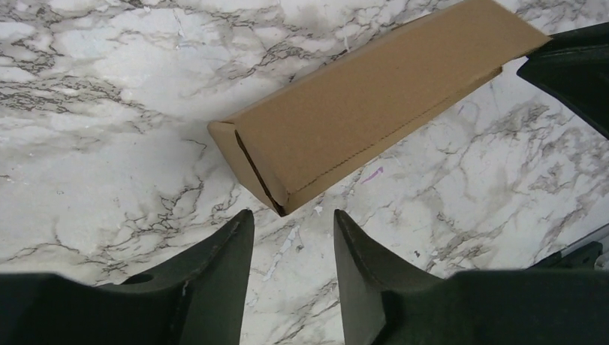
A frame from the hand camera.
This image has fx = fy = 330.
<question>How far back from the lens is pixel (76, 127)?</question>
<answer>Maybe 20.1 centimeters.</answer>
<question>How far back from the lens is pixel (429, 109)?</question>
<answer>Maybe 15.2 centimeters.</answer>
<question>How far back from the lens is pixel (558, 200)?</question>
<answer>Maybe 43.1 centimeters.</answer>
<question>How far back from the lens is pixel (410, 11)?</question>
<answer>Maybe 28.7 centimeters.</answer>
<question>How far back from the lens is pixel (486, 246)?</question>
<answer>Maybe 38.4 centimeters.</answer>
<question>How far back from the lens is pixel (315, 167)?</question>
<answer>Maybe 13.5 centimeters.</answer>
